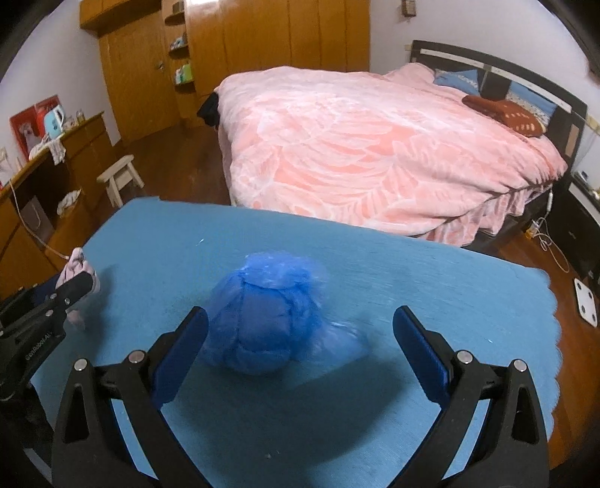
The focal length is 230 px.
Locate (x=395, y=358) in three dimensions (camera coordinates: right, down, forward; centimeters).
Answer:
(6.3, 7.5, 13.1)

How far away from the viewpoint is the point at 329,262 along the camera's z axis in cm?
19.1

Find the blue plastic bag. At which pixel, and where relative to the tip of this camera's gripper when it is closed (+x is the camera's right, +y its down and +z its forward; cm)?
(263, 319), offset (-2.2, 0.3, -0.9)

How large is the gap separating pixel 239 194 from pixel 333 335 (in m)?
0.242

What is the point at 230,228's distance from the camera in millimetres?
227

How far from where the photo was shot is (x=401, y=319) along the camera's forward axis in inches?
3.86

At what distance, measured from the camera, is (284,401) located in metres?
0.117

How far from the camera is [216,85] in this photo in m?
2.038

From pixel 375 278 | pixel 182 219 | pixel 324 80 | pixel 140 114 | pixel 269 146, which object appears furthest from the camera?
pixel 140 114

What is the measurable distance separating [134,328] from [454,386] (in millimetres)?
216

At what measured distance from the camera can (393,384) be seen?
120mm

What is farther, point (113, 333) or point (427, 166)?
point (427, 166)

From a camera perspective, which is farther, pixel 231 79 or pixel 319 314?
pixel 231 79

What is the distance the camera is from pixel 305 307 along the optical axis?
129 mm

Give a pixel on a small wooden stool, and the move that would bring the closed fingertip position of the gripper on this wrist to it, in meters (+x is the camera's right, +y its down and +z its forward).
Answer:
[120,180], offset (-1.270, -0.500, 1.067)

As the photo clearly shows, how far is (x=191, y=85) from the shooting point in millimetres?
2031

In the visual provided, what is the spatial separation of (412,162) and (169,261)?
39.6cm

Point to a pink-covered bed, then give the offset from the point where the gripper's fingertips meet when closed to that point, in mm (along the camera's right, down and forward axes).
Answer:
(375,150), offset (124, -198, 219)

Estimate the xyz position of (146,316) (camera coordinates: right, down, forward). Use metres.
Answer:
(-0.132, 0.060, 0.158)
